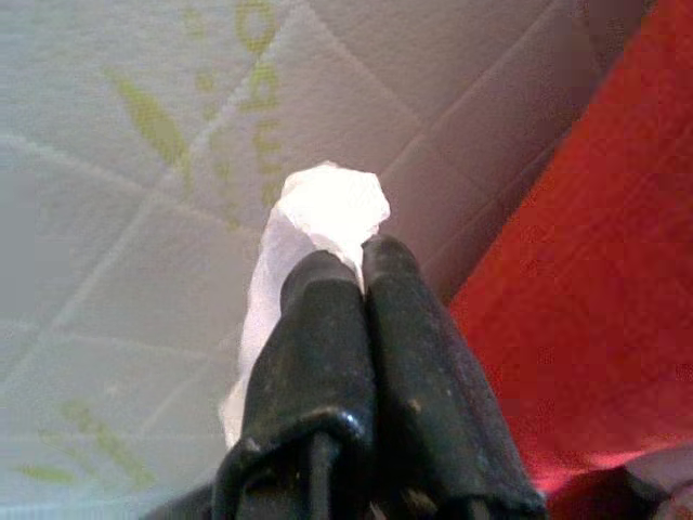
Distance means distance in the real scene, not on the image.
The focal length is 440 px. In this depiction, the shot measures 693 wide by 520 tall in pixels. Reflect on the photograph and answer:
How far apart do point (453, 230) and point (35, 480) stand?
0.363 m

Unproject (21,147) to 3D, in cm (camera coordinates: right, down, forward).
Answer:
(-12.4, -4.2, 16.7)

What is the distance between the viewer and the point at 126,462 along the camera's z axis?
358 millimetres

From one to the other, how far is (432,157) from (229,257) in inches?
5.11

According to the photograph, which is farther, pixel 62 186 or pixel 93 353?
pixel 93 353

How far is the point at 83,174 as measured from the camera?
0.183 metres

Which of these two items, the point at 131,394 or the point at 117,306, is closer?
the point at 117,306

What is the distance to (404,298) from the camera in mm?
68

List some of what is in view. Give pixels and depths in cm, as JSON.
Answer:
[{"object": "crumpled white tissue", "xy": [315, 222], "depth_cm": 8.9}]

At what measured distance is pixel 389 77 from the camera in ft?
0.677

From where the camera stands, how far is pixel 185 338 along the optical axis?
10.92 inches

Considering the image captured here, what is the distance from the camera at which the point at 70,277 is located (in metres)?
0.215

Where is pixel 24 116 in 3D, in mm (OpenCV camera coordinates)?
(-118, -52, 160)

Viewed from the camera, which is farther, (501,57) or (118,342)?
(118,342)

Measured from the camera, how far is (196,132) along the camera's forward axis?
0.189 m

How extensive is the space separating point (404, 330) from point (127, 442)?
0.357 meters

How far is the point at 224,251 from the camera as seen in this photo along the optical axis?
240 millimetres

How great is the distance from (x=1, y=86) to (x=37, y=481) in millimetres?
314
